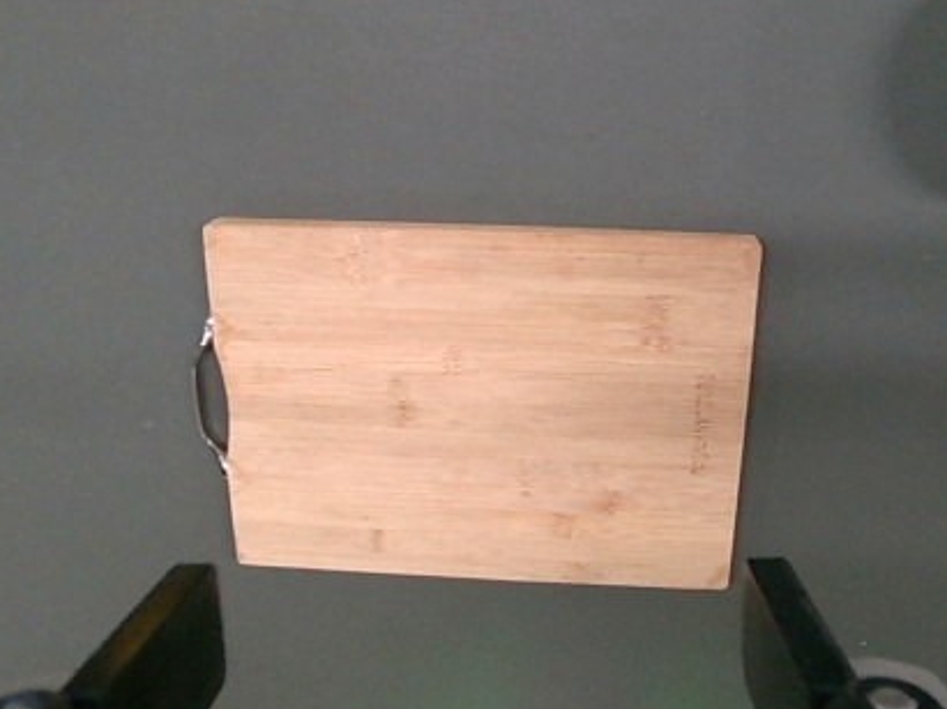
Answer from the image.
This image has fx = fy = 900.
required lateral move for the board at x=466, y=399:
left
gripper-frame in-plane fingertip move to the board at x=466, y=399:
left: 0.037 m / down: 0.045 m
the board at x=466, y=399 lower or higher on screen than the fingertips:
higher
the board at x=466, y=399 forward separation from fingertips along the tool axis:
0.387 m
